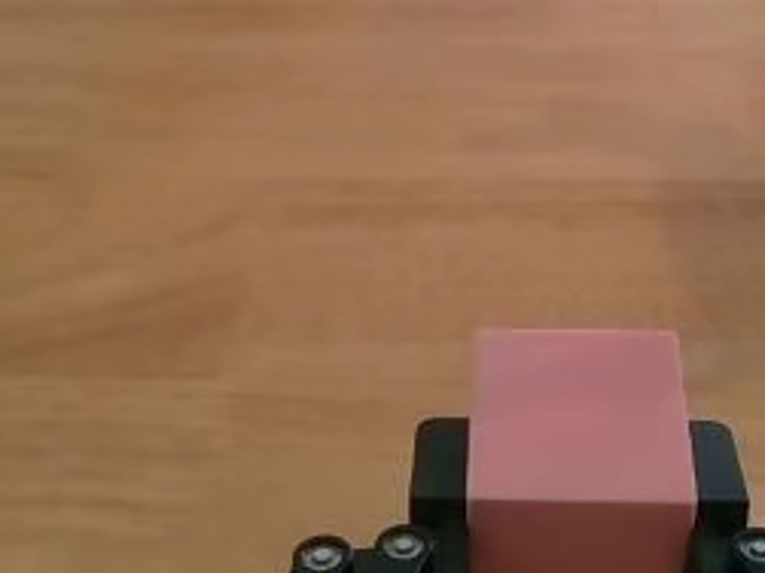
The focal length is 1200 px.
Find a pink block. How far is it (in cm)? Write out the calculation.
Location: (583, 464)
Endpoints: (467, 473), (693, 473)
Apparent span = 693 - 467 = 226 px
Real span ≈ 3.0 cm
Depth = focal length · real span / apparent span = 1200 · 3.0 / 226 = 15.9 cm
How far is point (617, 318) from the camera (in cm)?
30.9
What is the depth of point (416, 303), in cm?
31.3
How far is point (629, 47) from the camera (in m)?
0.404
